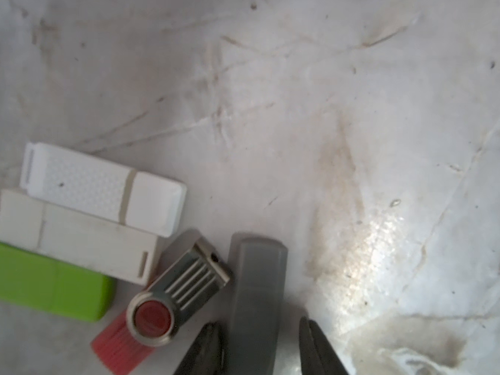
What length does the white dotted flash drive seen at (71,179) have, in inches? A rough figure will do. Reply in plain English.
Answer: Roughly 2 inches.
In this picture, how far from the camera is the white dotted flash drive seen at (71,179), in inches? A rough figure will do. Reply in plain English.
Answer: It's 3 inches away.
